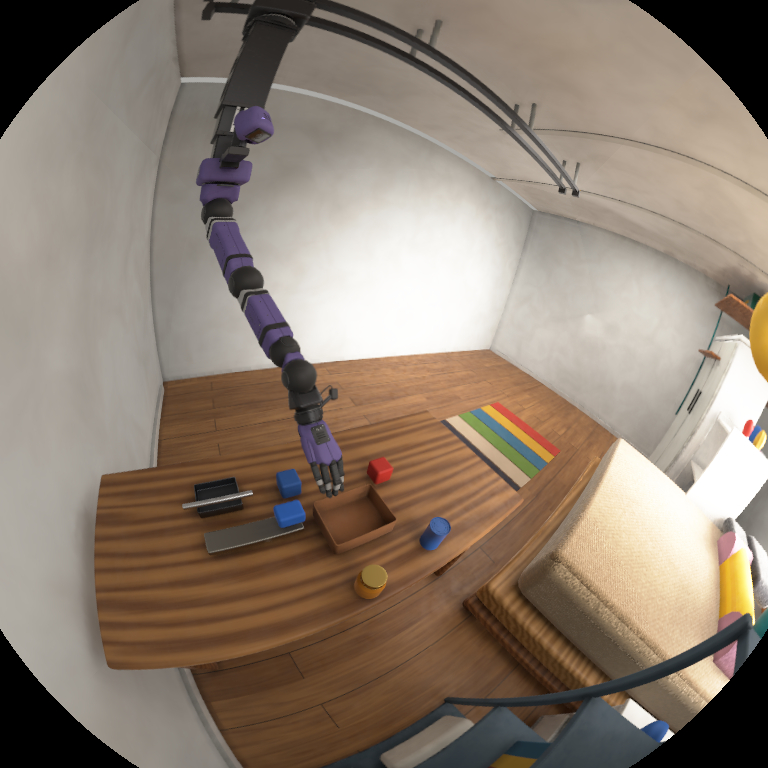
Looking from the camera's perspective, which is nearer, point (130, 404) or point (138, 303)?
point (130, 404)

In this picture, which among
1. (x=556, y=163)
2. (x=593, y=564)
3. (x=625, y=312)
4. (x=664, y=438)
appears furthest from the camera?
(x=625, y=312)

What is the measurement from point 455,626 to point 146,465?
192.5 cm

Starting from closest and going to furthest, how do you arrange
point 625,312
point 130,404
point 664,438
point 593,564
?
point 593,564 < point 130,404 < point 664,438 < point 625,312

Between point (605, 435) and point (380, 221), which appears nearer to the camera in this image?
point (380, 221)

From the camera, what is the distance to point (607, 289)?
2821 mm

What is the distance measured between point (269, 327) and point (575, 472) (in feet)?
9.286

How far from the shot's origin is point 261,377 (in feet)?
8.083

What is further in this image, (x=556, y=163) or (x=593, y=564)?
(x=556, y=163)

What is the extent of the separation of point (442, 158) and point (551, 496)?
3.541 m

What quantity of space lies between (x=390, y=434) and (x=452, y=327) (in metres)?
3.163

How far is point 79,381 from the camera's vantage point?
53.4cm

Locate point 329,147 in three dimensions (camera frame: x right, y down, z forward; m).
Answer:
(-0.474, -2.058, 1.732)

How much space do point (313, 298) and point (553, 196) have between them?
326.6 centimetres

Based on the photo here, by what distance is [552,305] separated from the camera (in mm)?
3619

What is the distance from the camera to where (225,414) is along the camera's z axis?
1.910 m

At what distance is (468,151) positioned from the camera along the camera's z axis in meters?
2.116

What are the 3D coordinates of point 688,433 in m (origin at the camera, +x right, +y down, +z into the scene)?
(2.817, 0.458, 1.369)

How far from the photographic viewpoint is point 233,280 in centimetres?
59.9

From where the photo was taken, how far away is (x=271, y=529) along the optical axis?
1.880ft

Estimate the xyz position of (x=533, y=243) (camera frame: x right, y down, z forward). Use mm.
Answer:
(2456, -2309, 3639)

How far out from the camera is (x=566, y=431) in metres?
2.787

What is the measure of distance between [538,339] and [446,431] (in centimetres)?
369.6
